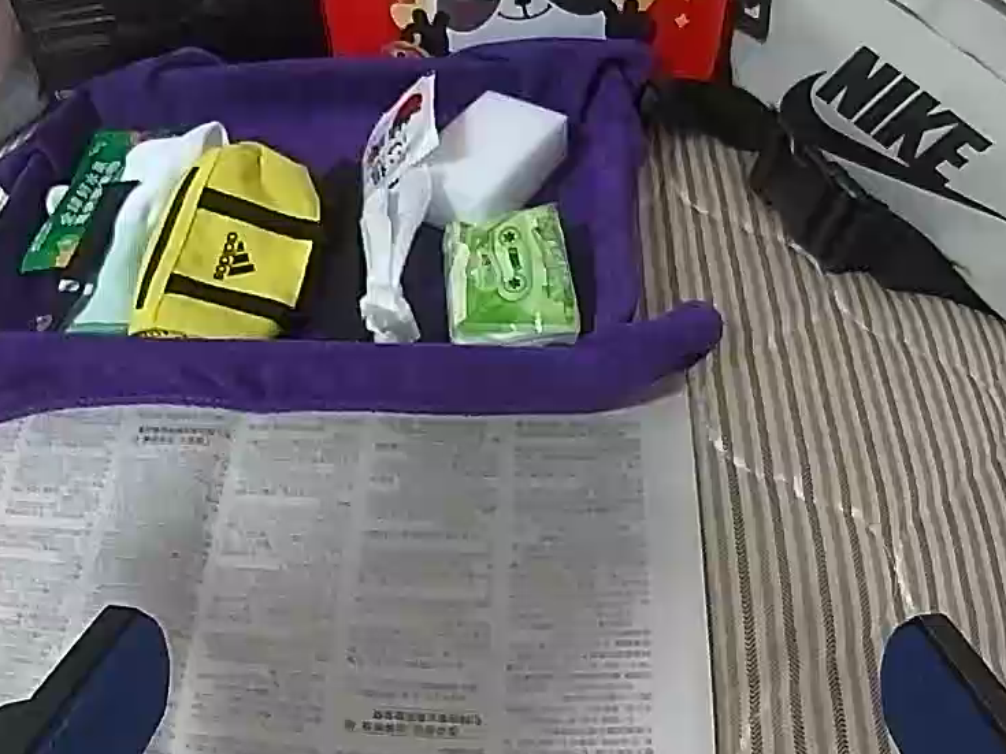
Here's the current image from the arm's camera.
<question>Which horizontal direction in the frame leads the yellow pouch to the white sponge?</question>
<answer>right</answer>
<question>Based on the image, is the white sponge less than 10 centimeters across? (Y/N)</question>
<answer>Y</answer>
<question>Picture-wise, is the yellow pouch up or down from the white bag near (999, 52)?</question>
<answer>down</answer>
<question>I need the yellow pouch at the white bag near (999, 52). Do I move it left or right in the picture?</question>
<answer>right</answer>
